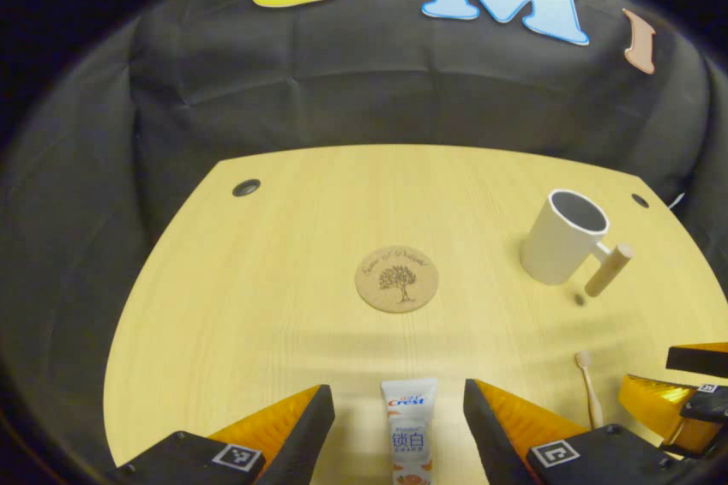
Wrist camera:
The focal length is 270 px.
Input: Picture this frame reflected across its vertical center line. On which side of the white cup @ (569, 228), left or right, does the toothpaste @ (409, 395) land?
Output: right
Input: Does the right half of the photo contain less or more of the white cup @ (569, 228) than the left half?
Output: more
Input: If pixels are streamed from the bottom row upward, does the toothpaste @ (409, 395) arrive before the white cup @ (569, 228)?
Output: yes
